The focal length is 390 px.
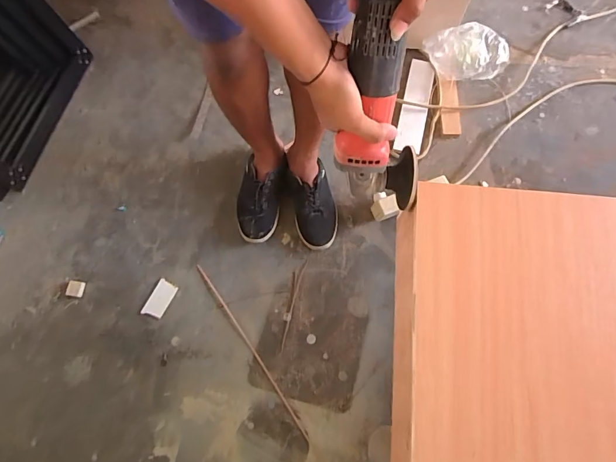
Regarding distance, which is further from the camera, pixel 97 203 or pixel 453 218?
pixel 97 203

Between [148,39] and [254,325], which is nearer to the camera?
[254,325]

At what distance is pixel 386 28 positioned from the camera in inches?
14.83

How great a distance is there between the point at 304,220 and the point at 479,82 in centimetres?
64.9

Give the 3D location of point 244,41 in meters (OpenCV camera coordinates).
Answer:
(-0.096, -0.287, 0.591)

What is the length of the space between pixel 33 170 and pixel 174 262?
472 millimetres

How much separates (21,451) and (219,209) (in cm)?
69.8

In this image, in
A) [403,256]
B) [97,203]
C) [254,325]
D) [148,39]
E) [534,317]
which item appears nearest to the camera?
[534,317]

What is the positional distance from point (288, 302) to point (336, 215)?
249 millimetres

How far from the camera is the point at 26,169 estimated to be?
1.030m

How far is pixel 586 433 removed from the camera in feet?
1.414

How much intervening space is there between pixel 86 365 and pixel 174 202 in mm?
441

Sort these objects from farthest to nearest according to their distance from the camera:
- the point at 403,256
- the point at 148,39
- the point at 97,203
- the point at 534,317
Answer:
1. the point at 148,39
2. the point at 97,203
3. the point at 403,256
4. the point at 534,317

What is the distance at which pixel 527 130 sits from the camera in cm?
108.9

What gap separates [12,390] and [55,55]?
86.8cm

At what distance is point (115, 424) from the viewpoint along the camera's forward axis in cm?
87.5

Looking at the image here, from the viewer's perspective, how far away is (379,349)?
91.1 cm

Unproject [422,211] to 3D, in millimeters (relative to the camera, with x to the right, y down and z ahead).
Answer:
(144, -25, 492)

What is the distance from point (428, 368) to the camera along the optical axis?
17.45 inches

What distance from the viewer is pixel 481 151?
105.8 centimetres

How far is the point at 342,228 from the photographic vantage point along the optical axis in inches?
39.27

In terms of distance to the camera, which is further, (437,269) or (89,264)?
(89,264)

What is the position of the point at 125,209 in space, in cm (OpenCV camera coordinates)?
(-48.0, -5.8, 102.6)
